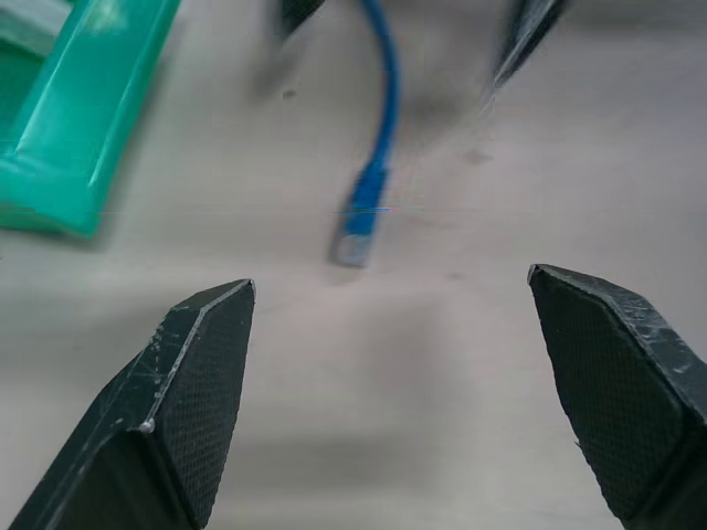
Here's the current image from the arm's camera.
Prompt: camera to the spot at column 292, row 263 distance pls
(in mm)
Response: 138 mm

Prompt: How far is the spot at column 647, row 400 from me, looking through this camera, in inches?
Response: 2.4 in

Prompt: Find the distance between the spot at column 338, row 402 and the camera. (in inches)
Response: 4.6 in

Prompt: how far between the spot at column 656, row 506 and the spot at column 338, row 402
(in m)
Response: 0.073 m

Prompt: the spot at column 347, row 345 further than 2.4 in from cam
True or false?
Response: true

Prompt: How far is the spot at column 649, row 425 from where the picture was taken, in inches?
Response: 2.4 in

